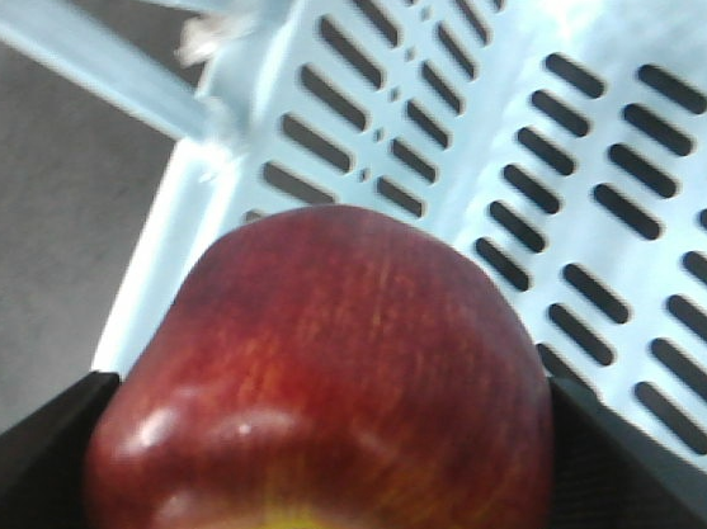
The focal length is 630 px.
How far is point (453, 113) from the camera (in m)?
0.268
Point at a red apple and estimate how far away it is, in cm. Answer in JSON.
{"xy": [328, 423], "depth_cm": 7.5}
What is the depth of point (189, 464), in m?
0.075
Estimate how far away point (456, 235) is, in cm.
28.3
